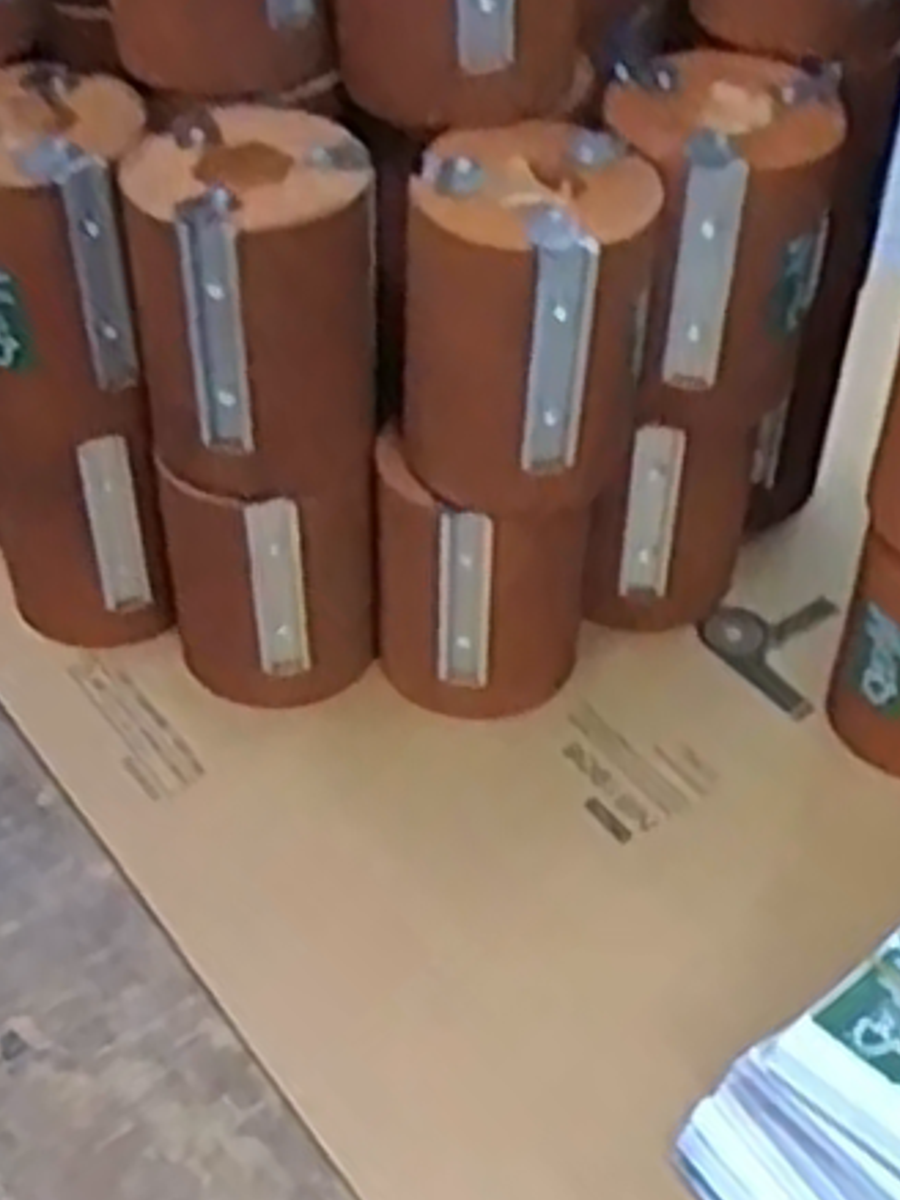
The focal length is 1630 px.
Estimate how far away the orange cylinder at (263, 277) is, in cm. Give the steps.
Edges: (242, 103), (258, 499)
True size ≈ 13.2 cm
Apparent size = sqrt((258 - 242)^2 + (499 - 103)^2) = 396 px
Depth = focal length * true size / apparent size = 1630 * 13.2 / 396 = 54.3 cm
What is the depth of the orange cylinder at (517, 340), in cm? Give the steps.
Edges: (540, 121), (517, 511)
True size ≈ 13.0 cm
Apparent size = sqrt((540 - 517)^2 + (511 - 121)^2) = 391 px
Depth = focal length * true size / apparent size = 1630 * 13.0 / 391 = 54.2 cm
